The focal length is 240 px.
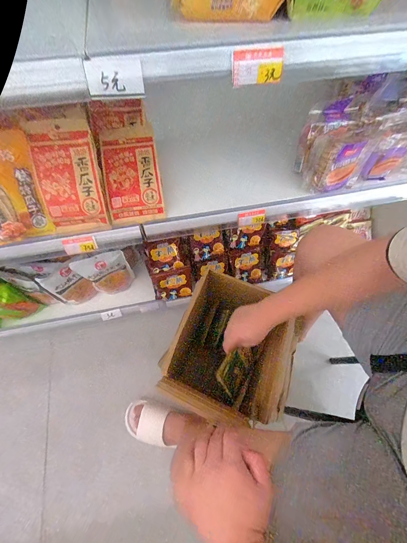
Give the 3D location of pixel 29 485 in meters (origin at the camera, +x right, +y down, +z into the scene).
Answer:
(-0.654, 0.803, 0.916)

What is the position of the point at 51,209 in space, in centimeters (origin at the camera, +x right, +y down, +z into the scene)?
(-34.2, -13.9, 54.8)

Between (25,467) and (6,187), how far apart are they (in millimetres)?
1046

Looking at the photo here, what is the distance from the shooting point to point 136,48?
489mm

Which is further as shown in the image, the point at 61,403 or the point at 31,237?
the point at 61,403

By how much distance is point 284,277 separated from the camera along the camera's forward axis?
38.58 inches

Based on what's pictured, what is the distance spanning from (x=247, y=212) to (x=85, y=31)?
502mm

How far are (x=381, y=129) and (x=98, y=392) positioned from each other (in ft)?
4.324

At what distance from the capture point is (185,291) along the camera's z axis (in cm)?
91.6

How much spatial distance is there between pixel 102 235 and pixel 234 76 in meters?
0.426

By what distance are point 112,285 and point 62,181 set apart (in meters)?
0.462

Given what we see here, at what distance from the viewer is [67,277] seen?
0.784 m

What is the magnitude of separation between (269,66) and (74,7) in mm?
425

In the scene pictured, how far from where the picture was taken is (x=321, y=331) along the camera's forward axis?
1000 millimetres

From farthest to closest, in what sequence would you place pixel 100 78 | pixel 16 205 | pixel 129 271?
pixel 129 271, pixel 16 205, pixel 100 78

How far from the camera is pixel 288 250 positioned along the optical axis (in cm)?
94.1

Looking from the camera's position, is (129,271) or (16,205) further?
(129,271)

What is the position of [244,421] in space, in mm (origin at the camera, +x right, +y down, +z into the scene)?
(92, 340, 552)

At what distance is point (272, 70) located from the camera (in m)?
0.331

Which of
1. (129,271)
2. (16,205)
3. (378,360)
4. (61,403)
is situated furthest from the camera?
(61,403)

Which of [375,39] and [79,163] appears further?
[79,163]

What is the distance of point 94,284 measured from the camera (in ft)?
2.875

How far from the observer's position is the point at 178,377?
1.902 ft
